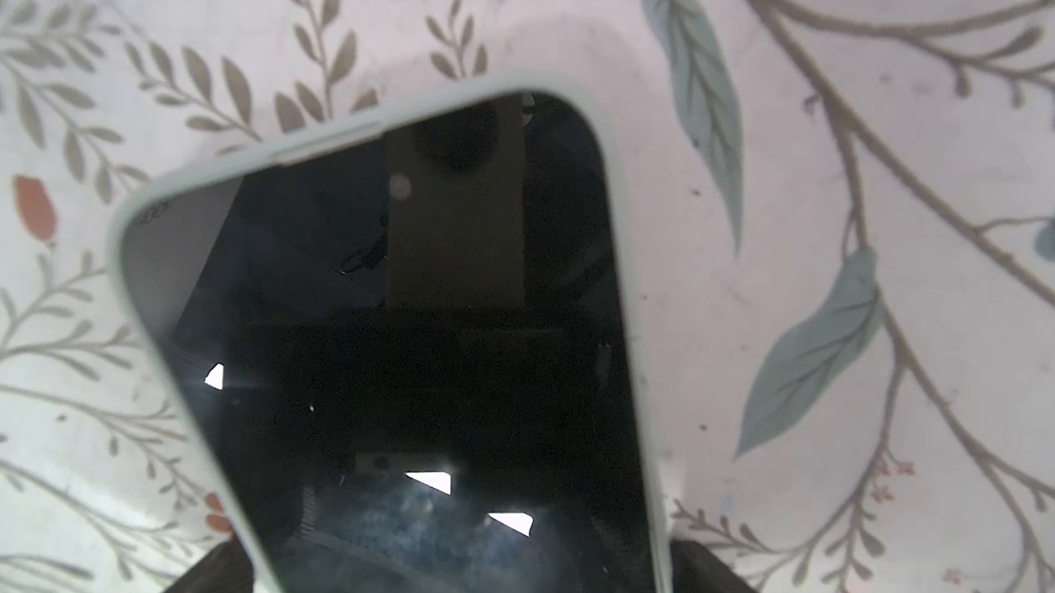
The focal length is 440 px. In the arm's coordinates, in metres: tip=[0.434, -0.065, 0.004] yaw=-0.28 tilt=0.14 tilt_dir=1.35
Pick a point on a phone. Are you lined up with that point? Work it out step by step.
Phone: at (369, 281)
Where the gripper would land: (464, 563)
Gap right in the picture ≈ -0.015 m
Gap up in the picture ≈ 0.060 m
Picture right, in the arm's axes = (cos(yaw), sin(yaw)) = (cos(-0.28), sin(-0.28)) = (0.961, -0.276)
Picture up, in the arm's axes = (-sin(yaw), cos(yaw)) = (0.276, 0.961)
Move = gap right × picture right + gap up × picture up = -0.015 × (0.961, -0.276) + 0.060 × (0.276, 0.961) = (0.002, 0.062) m
New position = tip + move = (0.434, -0.065) + (0.002, 0.062) = (0.436, -0.003) m
Length of the move = √(0.002² + 0.062²) = 0.062 m
Lined up (within 0.02 m)? 0.062 ≥ 0.02, so no
